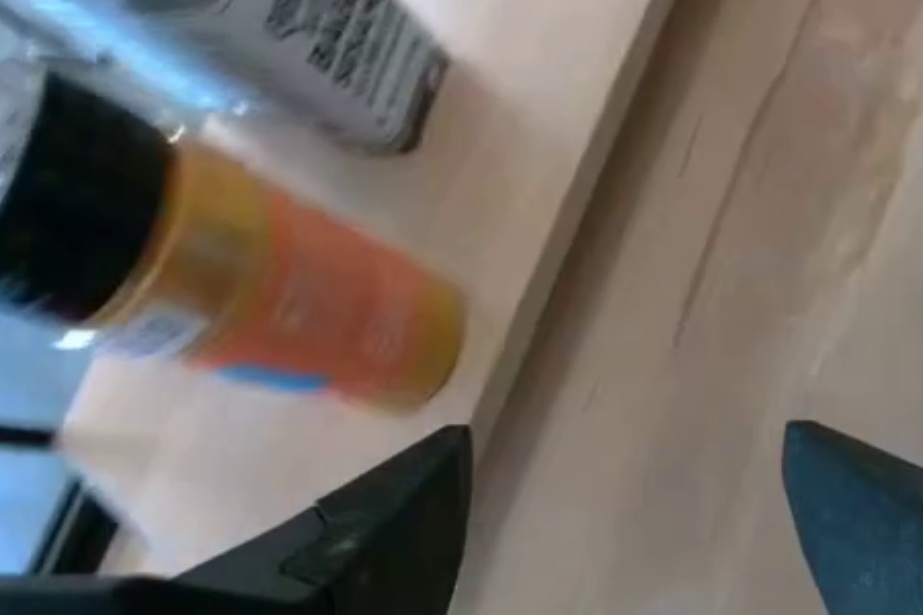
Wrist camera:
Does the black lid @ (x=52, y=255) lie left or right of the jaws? left
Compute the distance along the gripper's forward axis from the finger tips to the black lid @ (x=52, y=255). about 0.6 cm
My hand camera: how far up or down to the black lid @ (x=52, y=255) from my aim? up 3.2 cm
